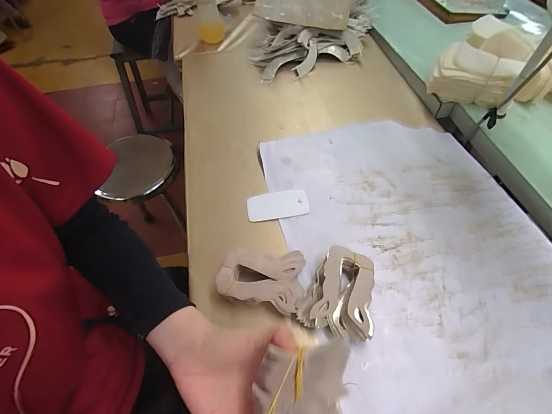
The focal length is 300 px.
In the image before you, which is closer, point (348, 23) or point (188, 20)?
point (348, 23)

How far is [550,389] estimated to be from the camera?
34.6cm

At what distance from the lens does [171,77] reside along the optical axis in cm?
115.2

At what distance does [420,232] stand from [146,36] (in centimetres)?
114.4

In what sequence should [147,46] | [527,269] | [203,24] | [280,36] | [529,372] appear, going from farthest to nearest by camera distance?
[147,46] > [203,24] > [280,36] > [527,269] > [529,372]

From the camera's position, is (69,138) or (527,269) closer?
(69,138)

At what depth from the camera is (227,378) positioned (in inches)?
10.79

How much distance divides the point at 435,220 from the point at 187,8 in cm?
90.9

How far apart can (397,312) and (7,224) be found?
1.411 feet

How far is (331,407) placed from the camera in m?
0.220

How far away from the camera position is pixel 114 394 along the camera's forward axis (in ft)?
1.222

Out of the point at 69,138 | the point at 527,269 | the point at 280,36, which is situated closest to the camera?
the point at 69,138

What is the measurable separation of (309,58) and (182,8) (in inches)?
18.84

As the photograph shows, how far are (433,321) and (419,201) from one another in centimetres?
20.0

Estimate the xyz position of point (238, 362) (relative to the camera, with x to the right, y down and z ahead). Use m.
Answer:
(-0.035, 0.143, 0.274)

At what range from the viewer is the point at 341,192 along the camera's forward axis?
1.705 ft

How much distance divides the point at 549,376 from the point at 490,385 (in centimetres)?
7.3

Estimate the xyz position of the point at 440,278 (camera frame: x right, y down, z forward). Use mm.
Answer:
(236, 103, 428)

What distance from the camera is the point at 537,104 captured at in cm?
57.2

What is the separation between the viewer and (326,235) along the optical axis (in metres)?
0.475

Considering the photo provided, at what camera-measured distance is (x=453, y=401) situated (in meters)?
0.340

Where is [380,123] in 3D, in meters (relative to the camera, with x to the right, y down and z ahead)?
(0.214, -0.172, 0.612)

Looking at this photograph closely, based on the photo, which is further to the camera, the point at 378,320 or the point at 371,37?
the point at 371,37
